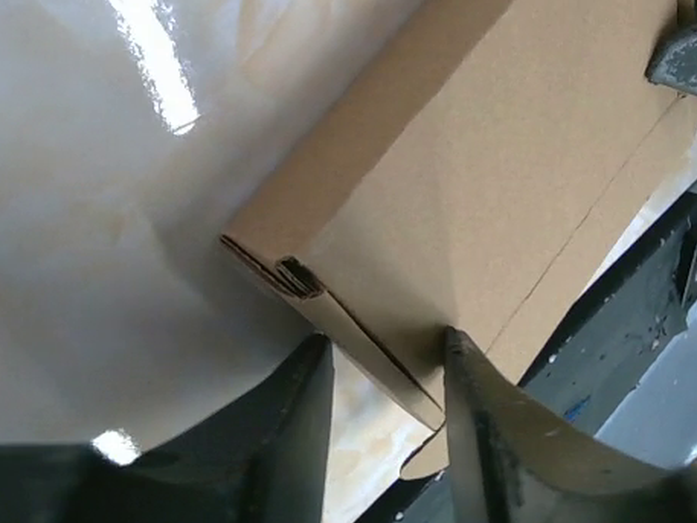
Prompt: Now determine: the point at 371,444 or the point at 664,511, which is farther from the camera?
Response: the point at 371,444

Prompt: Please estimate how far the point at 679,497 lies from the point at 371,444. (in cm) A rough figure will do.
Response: 17 cm

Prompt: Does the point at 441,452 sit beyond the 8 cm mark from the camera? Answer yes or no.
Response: yes

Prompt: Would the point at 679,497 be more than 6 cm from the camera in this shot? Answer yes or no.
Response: no

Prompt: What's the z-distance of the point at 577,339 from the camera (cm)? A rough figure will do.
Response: 28 cm

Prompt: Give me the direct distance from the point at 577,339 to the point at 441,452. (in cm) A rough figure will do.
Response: 13 cm

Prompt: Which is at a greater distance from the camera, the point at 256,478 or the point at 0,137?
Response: the point at 0,137

